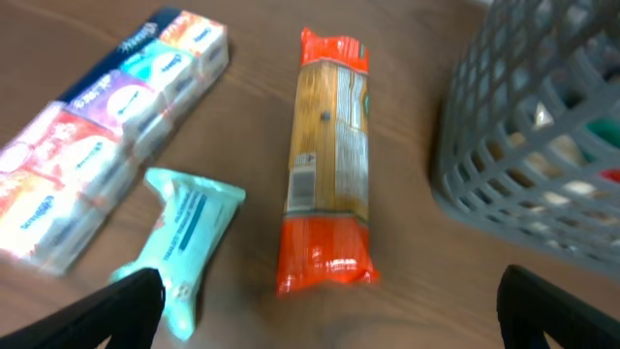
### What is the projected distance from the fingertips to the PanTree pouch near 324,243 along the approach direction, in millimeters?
147 mm along the approach axis.

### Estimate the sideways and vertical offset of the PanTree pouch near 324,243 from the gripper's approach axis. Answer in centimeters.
Move 1.1 cm right and 10.1 cm down.

